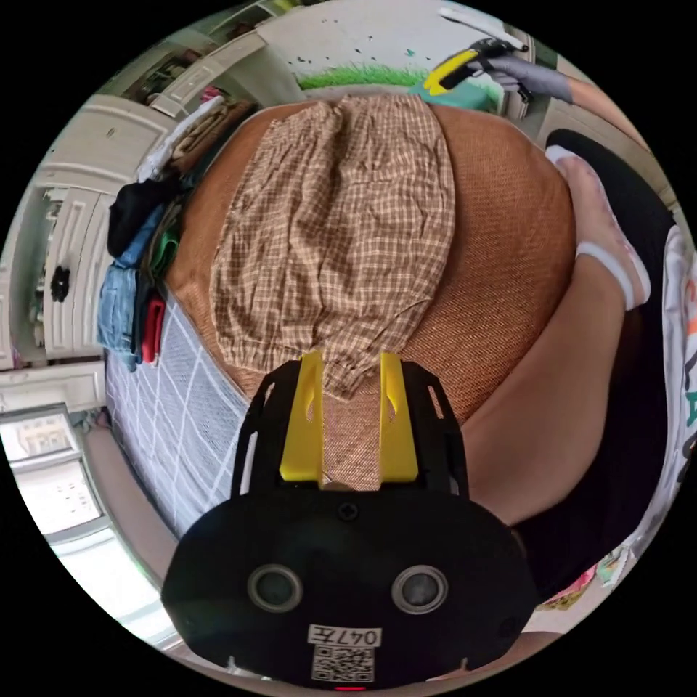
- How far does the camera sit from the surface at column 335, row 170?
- 12.5 inches
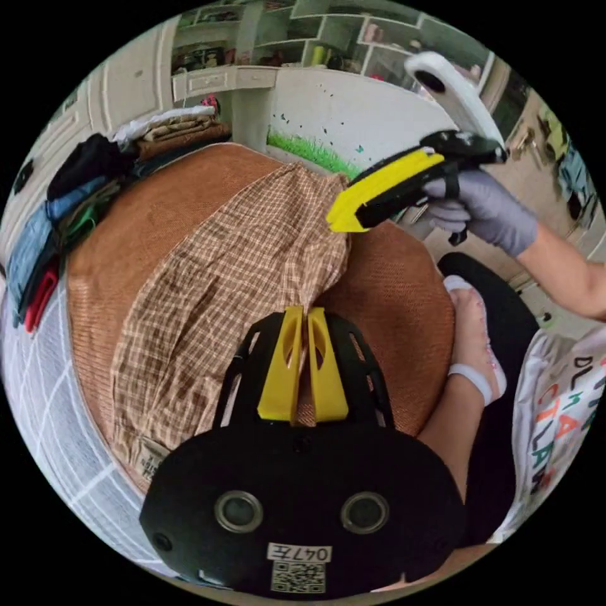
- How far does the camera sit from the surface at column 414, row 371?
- 13.2 inches
